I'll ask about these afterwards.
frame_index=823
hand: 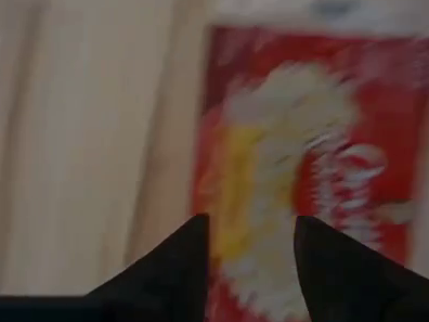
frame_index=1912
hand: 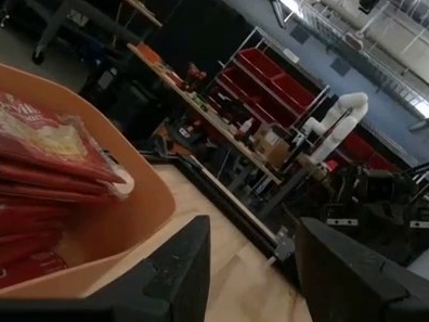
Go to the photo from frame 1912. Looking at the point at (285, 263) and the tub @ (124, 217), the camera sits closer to the tub @ (124, 217).
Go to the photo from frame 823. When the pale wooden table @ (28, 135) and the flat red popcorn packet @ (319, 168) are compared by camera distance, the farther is the pale wooden table.
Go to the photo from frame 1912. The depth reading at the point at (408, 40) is 3918 mm.
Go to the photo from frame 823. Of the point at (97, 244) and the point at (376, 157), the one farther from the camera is the point at (97, 244).
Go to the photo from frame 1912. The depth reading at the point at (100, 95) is 3032 mm.
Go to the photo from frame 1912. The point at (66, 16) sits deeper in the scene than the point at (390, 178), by 2892 mm.
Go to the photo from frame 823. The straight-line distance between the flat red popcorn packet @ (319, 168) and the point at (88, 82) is 129 mm.
